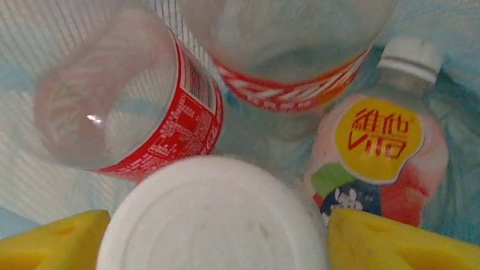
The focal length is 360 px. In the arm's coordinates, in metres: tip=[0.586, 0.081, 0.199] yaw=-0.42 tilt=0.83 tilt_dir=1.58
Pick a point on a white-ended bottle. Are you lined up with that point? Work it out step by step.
White-ended bottle: at (213, 240)
Spot straight below the gripper: (219, 229)
Gap right in the picture ~ 0.007 m
Gap up in the picture ~ 0.000 m
Picture right, in the arm's axes = (cos(yaw), sin(yaw)) = (cos(-0.42), sin(-0.42)) = (0.913, -0.408)
Picture up, in the arm's axes = (-sin(yaw), cos(yaw)) = (0.408, 0.913)
Move = gap right * picture right + gap up * picture up = 0.007 * (0.913, -0.408) + 0.000 * (0.408, 0.913) = (0.006, -0.003) m
New position = tip + move = (0.586, 0.081) + (0.006, -0.003) = (0.592, 0.078) m
Distance to move = sqrt(0.006**2 + (-0.003)**2) = 0.007 m
Lined up (within 0.02 m)? 0.007 < 0.02, so yes
